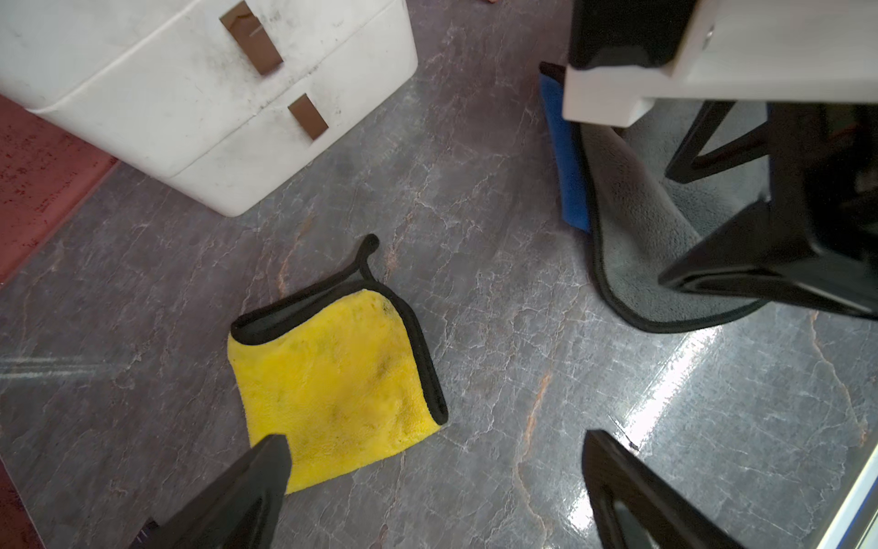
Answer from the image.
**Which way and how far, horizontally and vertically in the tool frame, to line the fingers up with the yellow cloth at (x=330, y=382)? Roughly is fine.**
You'd move 9 centimeters left and 11 centimeters down.

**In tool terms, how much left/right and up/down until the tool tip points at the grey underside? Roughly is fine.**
Right 18 centimeters and up 1 centimeter.

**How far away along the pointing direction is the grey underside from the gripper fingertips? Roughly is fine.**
18 centimeters.

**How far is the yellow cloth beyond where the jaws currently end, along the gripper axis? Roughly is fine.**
13 centimeters.

